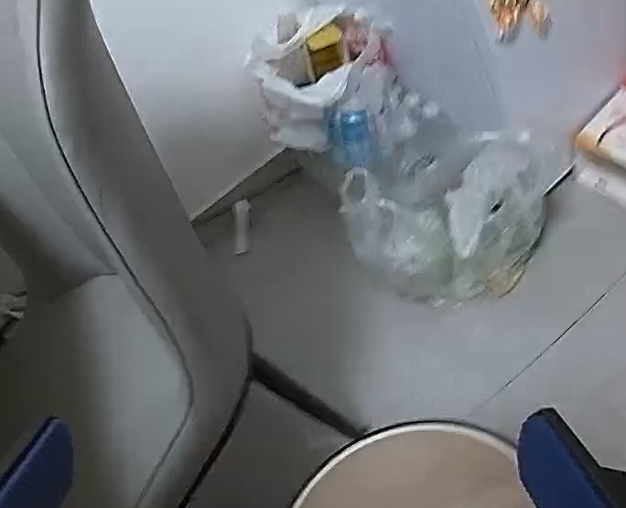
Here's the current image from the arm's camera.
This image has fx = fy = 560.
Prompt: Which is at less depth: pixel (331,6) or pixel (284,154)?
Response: That's pixel (331,6).

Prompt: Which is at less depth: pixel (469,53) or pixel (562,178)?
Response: That's pixel (469,53).

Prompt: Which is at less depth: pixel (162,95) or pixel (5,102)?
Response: That's pixel (5,102).

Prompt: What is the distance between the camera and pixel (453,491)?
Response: About 55.0 cm.

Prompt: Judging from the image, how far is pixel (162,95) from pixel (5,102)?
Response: 59.0 cm or so.

